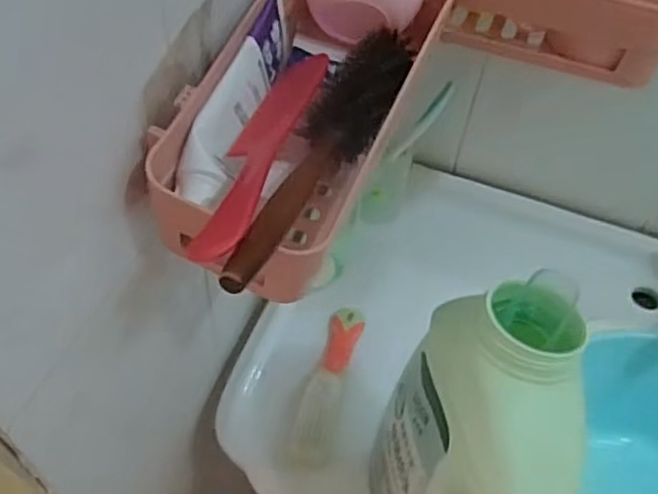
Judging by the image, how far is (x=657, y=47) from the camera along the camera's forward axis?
1.582 ft

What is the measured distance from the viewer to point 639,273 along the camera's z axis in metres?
0.739

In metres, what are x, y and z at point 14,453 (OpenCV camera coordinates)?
(-0.181, 0.119, 0.385)

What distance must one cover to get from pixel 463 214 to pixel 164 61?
45.7cm

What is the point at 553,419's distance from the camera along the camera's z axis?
0.381m

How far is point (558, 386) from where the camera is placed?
0.380 meters

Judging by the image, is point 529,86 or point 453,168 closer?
point 529,86

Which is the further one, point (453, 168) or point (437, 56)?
point (453, 168)

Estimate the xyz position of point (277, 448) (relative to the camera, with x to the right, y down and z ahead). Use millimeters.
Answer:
(-46, 179, 613)

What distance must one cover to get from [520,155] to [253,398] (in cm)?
38.3

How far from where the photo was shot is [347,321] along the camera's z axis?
0.683 meters

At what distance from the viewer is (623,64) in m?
0.502

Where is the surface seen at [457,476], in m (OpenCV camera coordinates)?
(0.072, 0.129, 0.397)

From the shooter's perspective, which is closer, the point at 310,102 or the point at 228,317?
the point at 310,102

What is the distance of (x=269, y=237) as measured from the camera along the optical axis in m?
0.338

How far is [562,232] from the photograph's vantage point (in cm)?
76.2

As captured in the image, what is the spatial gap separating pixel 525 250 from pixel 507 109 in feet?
0.505

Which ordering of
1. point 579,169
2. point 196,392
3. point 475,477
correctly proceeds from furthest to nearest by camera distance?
point 579,169 > point 196,392 > point 475,477

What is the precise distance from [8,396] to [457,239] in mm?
523

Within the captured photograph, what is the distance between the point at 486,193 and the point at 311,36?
32.8 centimetres

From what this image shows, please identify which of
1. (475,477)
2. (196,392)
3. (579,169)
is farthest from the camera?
(579,169)

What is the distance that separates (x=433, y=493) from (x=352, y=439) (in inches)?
7.61

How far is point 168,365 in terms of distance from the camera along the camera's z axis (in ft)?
1.862
